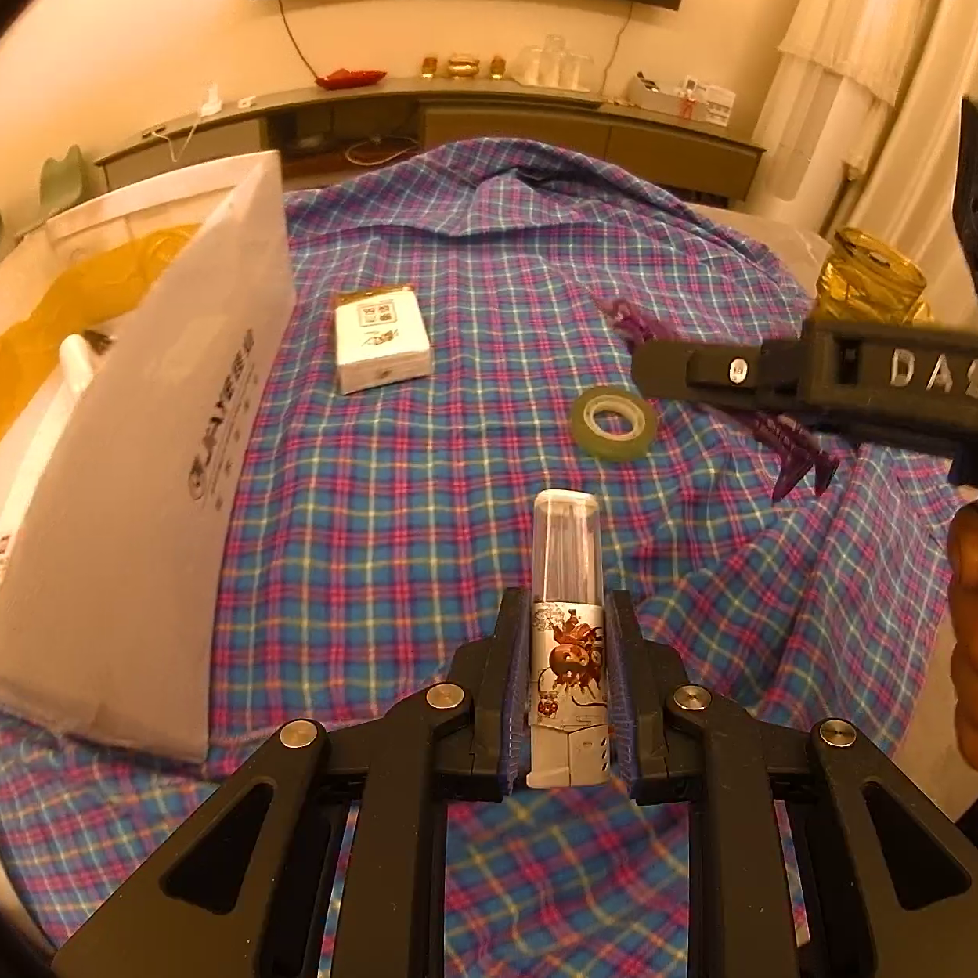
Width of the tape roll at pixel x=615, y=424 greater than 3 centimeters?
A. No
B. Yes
B
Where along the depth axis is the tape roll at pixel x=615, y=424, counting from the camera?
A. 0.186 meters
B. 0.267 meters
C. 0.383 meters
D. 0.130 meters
B
